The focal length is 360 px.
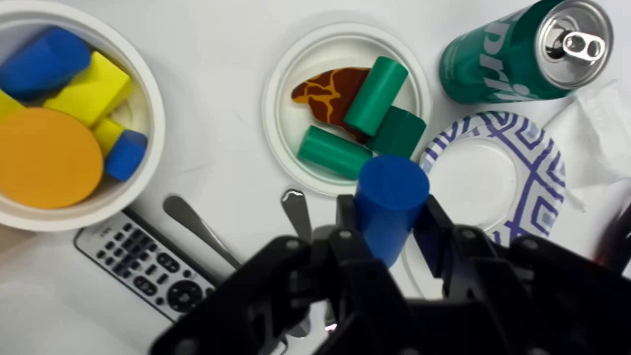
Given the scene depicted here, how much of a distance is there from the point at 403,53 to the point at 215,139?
182 mm

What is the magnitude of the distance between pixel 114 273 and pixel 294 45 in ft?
0.788

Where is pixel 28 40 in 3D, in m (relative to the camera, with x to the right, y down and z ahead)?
(-0.201, -0.096, 0.250)

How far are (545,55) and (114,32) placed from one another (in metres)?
0.279

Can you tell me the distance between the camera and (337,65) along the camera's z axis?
322 mm

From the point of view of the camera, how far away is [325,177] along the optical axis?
1.088 ft

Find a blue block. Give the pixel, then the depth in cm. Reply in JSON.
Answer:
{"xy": [391, 185], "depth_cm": 15.1}

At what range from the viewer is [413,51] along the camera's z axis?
0.333 m

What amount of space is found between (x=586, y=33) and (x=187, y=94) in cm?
29.2

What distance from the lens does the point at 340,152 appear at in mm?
312

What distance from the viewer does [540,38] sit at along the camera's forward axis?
22.3 cm

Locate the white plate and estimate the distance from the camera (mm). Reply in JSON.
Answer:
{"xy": [285, 118], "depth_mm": 323}

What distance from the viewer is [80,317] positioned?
1.069ft

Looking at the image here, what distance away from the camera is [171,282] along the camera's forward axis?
303 mm

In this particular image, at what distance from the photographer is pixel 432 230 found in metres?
0.143

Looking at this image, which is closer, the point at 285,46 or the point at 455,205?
the point at 285,46

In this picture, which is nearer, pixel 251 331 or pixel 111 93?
pixel 251 331

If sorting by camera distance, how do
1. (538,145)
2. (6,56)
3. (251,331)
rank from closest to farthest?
1. (251,331)
2. (6,56)
3. (538,145)

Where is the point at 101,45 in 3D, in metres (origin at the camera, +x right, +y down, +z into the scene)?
(-0.153, -0.094, 0.254)
